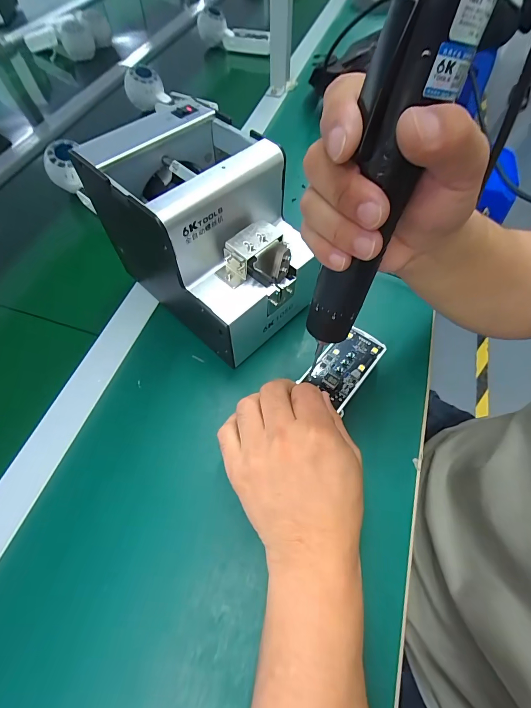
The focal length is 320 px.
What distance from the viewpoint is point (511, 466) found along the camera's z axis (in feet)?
0.882

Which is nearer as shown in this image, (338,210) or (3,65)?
(338,210)

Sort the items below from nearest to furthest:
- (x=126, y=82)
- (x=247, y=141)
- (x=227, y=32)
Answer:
1. (x=247, y=141)
2. (x=126, y=82)
3. (x=227, y=32)

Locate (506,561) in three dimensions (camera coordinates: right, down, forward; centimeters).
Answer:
(17.5, 15.0, 23.4)

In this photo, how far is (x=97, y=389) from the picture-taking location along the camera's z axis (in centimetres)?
31.1

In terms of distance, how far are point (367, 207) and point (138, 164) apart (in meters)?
0.204

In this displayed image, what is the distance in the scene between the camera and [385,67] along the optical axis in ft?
0.418

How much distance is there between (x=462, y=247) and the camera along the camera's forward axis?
0.686 ft

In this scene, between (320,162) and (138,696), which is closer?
(320,162)

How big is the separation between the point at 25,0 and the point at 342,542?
1.704 metres

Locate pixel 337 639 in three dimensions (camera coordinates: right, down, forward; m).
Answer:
(0.038, 0.151, 0.171)

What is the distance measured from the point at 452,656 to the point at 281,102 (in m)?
0.818

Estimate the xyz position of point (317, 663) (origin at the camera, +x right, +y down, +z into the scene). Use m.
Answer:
(0.026, 0.156, 0.163)

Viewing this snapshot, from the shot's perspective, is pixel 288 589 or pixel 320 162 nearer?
pixel 320 162

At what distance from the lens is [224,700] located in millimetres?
212

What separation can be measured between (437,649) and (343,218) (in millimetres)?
391

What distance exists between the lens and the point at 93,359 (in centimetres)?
32.2

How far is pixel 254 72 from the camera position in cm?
72.7

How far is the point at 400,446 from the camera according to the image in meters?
0.302

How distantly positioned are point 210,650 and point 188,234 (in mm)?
294

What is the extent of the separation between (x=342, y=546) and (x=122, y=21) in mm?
1458

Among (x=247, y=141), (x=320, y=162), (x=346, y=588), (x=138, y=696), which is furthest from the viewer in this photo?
(x=247, y=141)

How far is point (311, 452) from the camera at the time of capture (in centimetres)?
19.0
